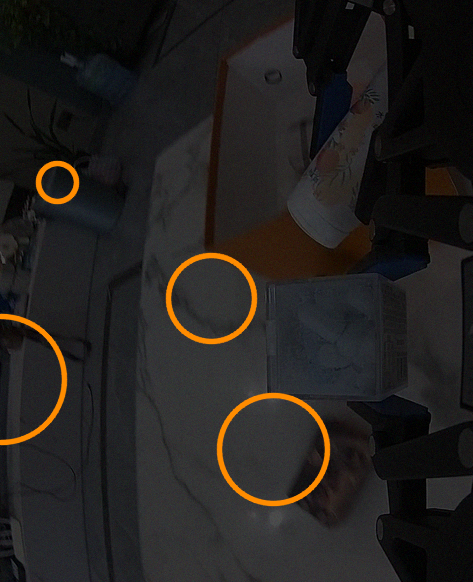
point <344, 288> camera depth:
13 centimetres
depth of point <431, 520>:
6 centimetres
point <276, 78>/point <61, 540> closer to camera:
Point <276, 78>
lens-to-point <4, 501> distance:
133 centimetres
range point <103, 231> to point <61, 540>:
145 centimetres
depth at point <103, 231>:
181 centimetres
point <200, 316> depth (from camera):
51 centimetres
